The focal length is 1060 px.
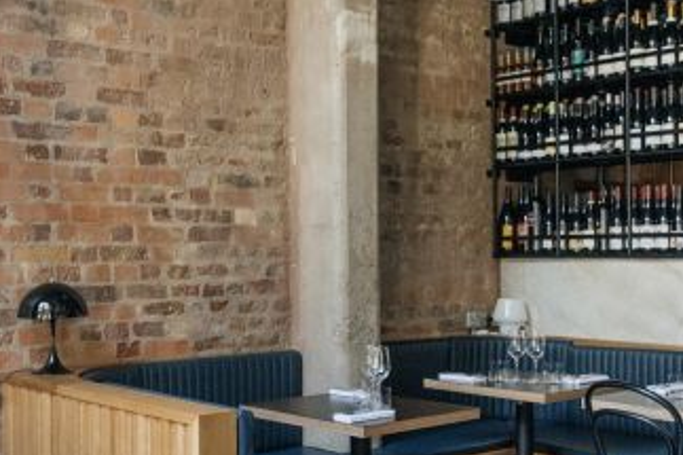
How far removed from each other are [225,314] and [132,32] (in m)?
1.49

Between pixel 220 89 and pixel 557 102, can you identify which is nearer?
pixel 220 89

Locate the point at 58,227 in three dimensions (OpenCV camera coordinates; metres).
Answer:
(-1.29, 0.00, 4.82)

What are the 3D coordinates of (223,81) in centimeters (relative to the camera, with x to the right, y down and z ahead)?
(-62, -75, 554)

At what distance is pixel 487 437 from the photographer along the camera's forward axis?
227 inches

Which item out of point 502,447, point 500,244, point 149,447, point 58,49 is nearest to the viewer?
point 149,447

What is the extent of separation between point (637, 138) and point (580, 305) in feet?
3.41

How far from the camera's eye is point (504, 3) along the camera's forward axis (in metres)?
6.83

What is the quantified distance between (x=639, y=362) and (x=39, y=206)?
3332 mm

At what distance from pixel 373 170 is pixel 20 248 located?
191 cm

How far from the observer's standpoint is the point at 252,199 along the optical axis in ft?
18.5

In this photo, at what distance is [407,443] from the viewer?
18.3 ft

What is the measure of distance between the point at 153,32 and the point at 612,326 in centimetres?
309

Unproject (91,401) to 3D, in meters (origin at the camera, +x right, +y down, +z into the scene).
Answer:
(-0.93, 0.65, 3.90)

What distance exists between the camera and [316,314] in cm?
560

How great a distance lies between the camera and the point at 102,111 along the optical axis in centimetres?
503

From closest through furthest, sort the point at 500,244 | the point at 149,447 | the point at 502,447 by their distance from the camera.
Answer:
the point at 149,447 → the point at 502,447 → the point at 500,244

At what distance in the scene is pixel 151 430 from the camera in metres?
3.56

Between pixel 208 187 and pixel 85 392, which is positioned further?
pixel 208 187

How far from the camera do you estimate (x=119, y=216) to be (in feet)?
16.6

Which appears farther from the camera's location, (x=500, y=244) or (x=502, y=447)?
(x=500, y=244)

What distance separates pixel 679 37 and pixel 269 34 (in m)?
2.33

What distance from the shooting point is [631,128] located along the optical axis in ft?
20.4
